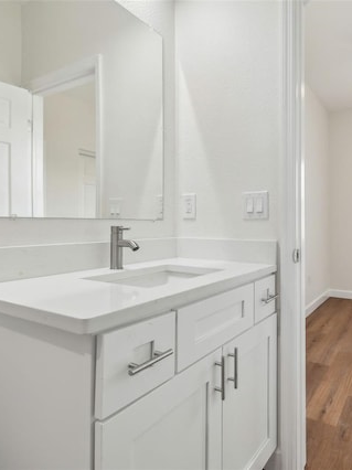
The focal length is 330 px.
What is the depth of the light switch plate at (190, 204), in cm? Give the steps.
Edges: (189, 193), (189, 219)
Physical size ≈ 12.9 cm
Size in pixels = 219 - 193 = 26 px
Distance = focal length · physical size / size in pixels = 330 · 12.9 / 26 = 163.7 cm
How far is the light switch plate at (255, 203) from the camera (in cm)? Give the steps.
Edges: (255, 191), (255, 219)
Physical size ≈ 11.9 cm
Size in pixels = 219 - 191 = 28 px
Distance = focal length · physical size / size in pixels = 330 · 11.9 / 28 = 140.2 cm
